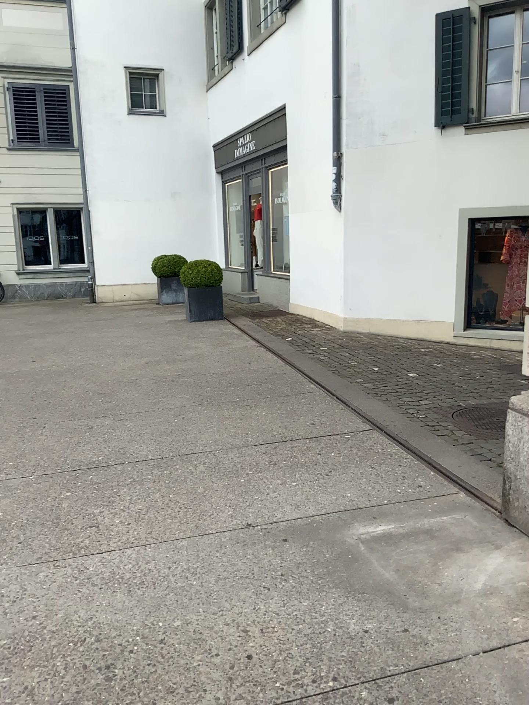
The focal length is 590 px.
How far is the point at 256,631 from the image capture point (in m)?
2.15

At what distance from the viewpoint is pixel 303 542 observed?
276 cm

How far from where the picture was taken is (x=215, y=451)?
396cm

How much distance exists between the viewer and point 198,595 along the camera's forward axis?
2389mm

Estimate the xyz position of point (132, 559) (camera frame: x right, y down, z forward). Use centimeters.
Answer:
(-60, 98, 268)

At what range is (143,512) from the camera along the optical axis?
3137 millimetres

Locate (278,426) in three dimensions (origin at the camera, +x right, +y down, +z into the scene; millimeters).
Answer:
(112, 616, 4398)

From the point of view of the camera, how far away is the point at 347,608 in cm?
225

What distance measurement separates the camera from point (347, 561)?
8.44 ft

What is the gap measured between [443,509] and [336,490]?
59cm

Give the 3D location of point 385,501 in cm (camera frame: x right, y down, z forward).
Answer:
(65, 83, 312)

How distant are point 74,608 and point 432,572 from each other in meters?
1.47

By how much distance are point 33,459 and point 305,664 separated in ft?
8.64

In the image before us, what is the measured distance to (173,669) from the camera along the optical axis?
199 centimetres

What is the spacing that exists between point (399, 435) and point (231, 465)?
1.19 metres

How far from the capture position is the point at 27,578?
101 inches
